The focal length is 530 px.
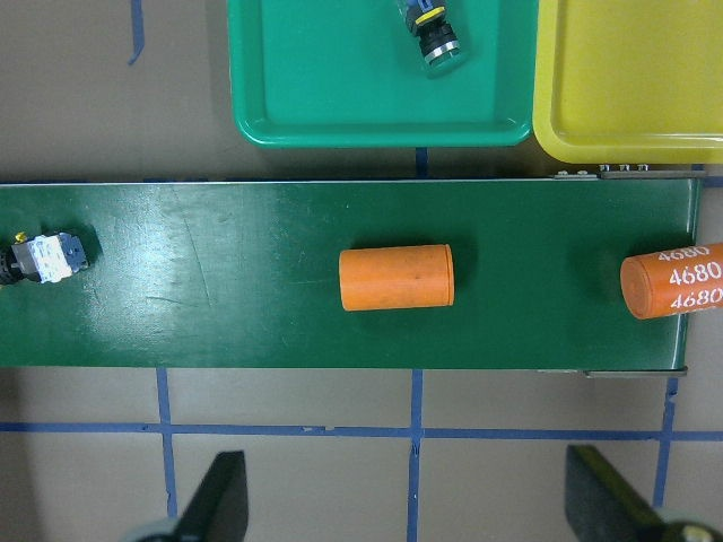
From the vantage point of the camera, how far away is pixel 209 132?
0.463 m

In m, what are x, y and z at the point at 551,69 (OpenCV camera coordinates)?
(0.149, -0.160, 0.417)

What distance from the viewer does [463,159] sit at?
459mm

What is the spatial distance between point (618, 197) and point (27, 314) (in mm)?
476

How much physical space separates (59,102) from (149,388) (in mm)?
276

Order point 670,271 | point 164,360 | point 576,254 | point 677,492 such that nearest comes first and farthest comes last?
point 670,271
point 576,254
point 164,360
point 677,492

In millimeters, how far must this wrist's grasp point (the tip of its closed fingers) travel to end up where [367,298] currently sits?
223

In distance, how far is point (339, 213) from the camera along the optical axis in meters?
0.405

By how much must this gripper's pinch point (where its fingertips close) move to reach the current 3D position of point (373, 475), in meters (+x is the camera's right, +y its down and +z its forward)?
(-0.002, 0.145, 0.360)

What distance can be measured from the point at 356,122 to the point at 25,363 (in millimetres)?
343

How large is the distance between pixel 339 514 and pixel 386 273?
291 mm

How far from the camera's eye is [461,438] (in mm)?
508

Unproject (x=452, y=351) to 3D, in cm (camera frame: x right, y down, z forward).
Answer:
(7.1, 6.5, 42.0)

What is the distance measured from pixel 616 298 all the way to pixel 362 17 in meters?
0.307

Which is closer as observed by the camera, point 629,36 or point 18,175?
point 629,36

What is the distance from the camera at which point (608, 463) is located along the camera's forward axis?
132mm

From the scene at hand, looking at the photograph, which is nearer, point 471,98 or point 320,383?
point 471,98

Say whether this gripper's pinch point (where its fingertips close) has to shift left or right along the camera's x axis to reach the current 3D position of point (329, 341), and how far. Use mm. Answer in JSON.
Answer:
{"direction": "left", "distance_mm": 40}

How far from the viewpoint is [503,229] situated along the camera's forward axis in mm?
401

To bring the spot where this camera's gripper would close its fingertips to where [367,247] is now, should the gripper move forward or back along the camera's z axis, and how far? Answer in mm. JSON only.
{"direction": "forward", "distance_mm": 248}

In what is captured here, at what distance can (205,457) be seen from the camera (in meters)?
0.524

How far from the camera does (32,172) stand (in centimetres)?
47.7

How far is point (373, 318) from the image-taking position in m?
0.419

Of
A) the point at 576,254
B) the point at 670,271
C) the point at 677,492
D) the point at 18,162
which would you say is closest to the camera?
the point at 670,271

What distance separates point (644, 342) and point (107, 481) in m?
0.521

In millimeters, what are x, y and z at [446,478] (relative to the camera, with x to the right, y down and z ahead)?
(82, 204, 517)

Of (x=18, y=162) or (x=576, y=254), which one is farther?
(x=18, y=162)
